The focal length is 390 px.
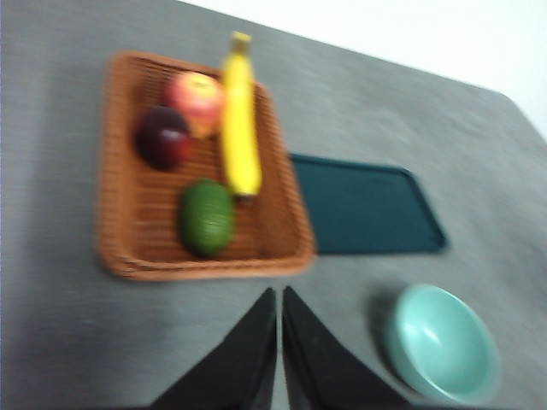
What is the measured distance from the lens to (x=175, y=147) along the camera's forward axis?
0.402 m

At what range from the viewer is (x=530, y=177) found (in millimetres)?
856

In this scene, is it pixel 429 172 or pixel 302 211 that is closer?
pixel 302 211

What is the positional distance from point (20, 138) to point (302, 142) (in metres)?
0.356

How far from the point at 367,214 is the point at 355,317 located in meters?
0.162

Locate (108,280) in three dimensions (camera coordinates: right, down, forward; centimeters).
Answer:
(-15.3, 6.7, 34.8)

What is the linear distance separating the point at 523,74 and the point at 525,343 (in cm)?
81.4

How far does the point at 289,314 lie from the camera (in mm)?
101

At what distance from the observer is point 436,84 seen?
94.8 cm

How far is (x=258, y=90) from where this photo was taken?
512 mm

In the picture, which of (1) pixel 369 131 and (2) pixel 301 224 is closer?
(2) pixel 301 224

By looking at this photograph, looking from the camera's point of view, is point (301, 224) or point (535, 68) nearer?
point (301, 224)

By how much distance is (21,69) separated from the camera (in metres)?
0.450

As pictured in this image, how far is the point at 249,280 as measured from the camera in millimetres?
409

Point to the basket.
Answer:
(129, 255)

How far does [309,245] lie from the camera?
388 mm

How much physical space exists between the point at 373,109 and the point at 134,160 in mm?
490

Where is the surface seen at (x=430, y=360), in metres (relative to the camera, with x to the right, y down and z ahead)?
(0.170, 0.176, 0.441)
